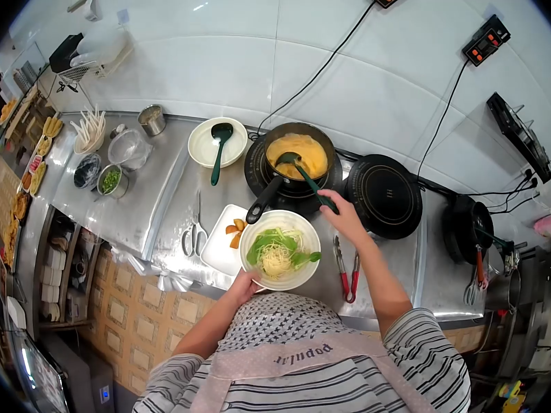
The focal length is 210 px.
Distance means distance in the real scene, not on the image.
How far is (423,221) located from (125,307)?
2.00 m

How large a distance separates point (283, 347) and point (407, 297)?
0.29 m

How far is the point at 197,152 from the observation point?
740 mm

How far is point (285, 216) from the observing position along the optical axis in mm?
632

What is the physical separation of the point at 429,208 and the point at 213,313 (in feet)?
3.03

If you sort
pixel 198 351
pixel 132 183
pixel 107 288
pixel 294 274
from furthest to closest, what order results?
pixel 107 288 > pixel 132 183 > pixel 294 274 > pixel 198 351

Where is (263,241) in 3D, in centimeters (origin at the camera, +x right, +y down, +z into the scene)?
(-3.6, 10.5, 63.0)

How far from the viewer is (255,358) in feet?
0.72

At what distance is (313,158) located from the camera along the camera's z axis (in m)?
0.66

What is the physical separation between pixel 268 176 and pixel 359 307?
0.54 metres

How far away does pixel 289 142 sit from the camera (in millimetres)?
668

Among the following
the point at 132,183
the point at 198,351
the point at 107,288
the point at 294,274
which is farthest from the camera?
the point at 107,288

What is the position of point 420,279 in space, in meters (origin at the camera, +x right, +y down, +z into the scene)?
(0.570, 0.291, 0.658)

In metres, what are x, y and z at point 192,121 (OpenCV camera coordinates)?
(-0.365, -0.370, 0.824)

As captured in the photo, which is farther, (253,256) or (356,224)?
(253,256)

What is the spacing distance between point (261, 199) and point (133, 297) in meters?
1.48

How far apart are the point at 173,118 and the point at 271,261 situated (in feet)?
2.47

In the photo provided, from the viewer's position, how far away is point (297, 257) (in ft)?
1.95

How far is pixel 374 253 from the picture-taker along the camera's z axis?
40.5cm

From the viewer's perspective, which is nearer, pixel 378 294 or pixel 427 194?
pixel 378 294

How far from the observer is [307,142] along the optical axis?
674 mm

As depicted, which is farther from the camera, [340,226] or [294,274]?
[294,274]

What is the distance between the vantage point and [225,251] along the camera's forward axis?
0.63 m
